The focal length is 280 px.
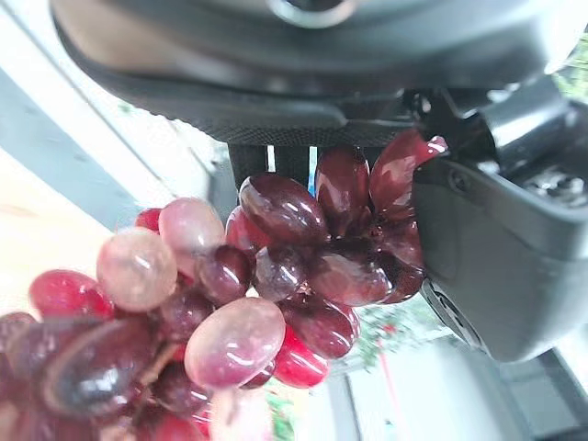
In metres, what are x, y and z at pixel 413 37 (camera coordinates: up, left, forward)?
(0.029, -0.016, 0.043)

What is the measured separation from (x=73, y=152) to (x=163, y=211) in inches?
20.81

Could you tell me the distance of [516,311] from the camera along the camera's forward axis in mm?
69

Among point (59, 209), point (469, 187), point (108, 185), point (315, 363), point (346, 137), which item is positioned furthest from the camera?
point (108, 185)

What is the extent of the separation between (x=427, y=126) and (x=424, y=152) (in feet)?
0.04

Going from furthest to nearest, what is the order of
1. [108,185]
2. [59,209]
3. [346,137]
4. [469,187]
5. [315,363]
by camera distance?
[108,185] → [59,209] → [315,363] → [346,137] → [469,187]

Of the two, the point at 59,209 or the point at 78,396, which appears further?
the point at 59,209

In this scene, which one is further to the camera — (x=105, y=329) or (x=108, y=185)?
(x=108, y=185)

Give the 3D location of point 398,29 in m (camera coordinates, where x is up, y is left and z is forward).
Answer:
(0.030, -0.014, 0.042)

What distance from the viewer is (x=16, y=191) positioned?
0.27m

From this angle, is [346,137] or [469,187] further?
[346,137]

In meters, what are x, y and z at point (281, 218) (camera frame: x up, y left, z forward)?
(0.004, 0.008, 0.083)

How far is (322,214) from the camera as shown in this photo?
88mm

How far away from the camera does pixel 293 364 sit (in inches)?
3.93

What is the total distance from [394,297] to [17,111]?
1.829 ft

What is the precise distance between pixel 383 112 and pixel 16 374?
0.11m

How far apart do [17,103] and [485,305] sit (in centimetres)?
59.1

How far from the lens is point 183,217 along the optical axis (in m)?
0.08

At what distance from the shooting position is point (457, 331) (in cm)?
9.9

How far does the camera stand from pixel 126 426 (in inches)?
3.32

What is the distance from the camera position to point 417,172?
69mm

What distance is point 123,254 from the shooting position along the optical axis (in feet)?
0.24
